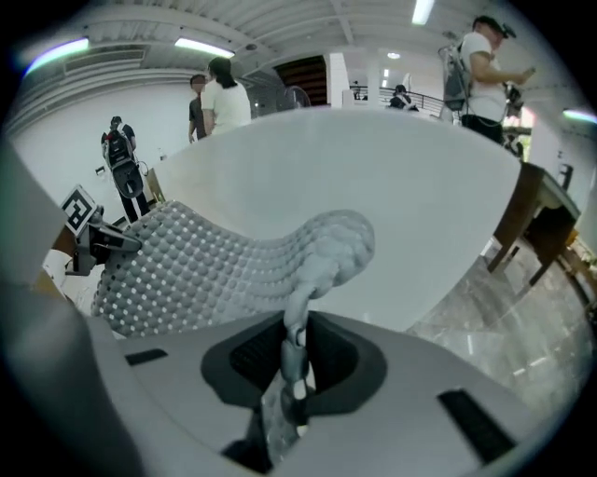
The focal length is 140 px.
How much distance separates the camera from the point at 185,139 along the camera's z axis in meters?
2.213

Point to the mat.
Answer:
(215, 255)
